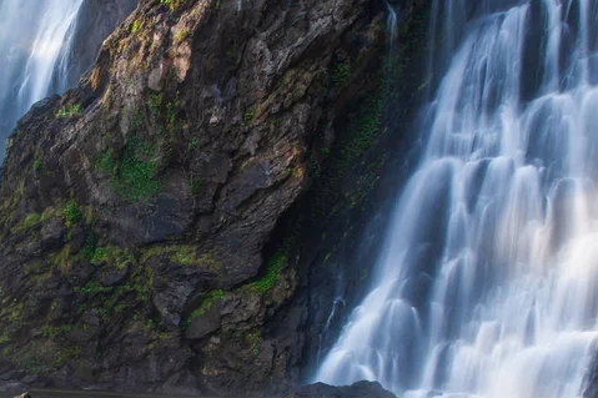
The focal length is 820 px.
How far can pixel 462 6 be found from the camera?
2581cm

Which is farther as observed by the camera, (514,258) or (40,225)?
(40,225)

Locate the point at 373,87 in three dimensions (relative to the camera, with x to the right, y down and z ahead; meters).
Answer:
(2.26, -3.35, 24.84)

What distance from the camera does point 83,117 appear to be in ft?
85.7

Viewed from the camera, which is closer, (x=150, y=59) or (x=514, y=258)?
(x=514, y=258)

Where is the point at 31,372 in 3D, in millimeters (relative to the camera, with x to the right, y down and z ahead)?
(-7895, 5128, 24313)

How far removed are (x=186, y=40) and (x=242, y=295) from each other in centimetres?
747

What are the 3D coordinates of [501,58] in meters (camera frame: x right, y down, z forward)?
(5.82, -4.06, 23.77)

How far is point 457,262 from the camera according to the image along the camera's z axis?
20873 millimetres

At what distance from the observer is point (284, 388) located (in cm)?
2143

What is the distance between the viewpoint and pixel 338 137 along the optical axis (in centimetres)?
2444

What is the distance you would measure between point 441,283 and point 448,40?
852cm

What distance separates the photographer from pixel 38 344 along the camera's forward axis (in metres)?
24.9

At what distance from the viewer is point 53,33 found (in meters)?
36.3

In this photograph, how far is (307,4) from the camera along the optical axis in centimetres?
2327

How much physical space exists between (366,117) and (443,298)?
6.69 metres

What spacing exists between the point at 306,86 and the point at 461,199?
207 inches

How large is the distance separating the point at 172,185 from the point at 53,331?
581 centimetres

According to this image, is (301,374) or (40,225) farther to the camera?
(40,225)

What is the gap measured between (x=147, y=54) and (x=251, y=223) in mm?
6231

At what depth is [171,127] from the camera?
24.3 meters
